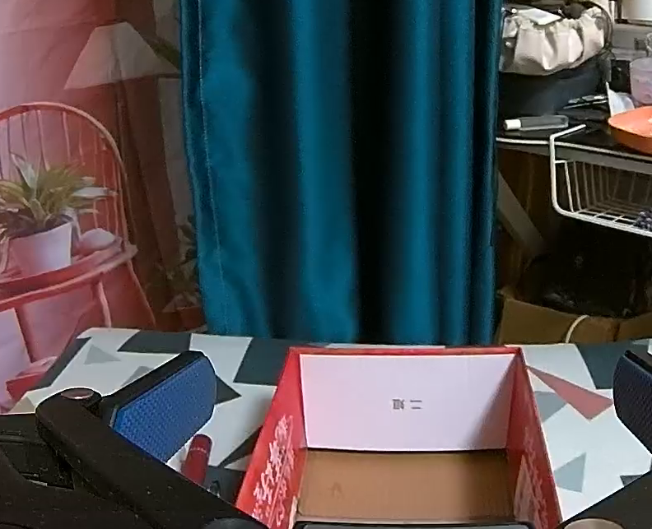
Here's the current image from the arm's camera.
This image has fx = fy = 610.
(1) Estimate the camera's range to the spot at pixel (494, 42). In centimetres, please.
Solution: Around 83.2 centimetres.
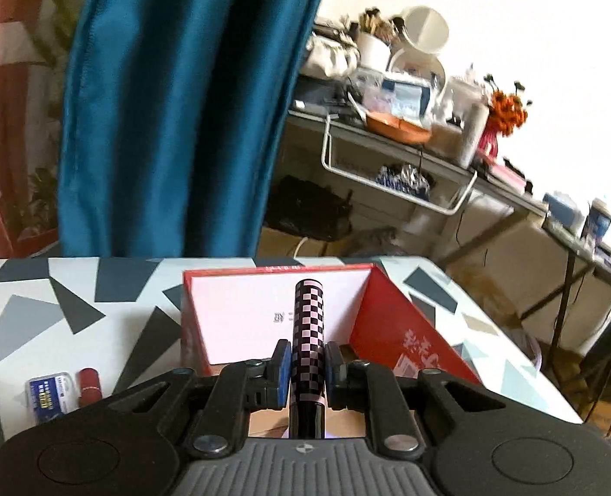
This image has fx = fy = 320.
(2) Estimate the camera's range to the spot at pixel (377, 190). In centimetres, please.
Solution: Around 123.5 centimetres.
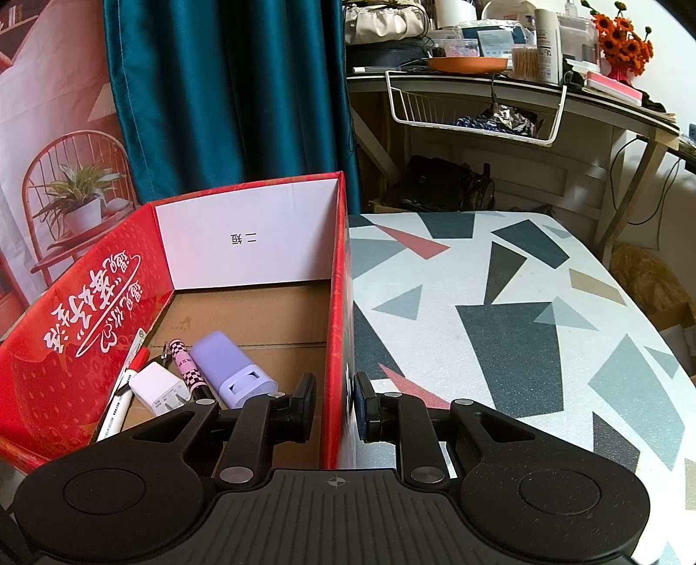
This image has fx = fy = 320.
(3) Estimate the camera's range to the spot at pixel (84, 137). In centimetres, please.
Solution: Around 70.1 centimetres.
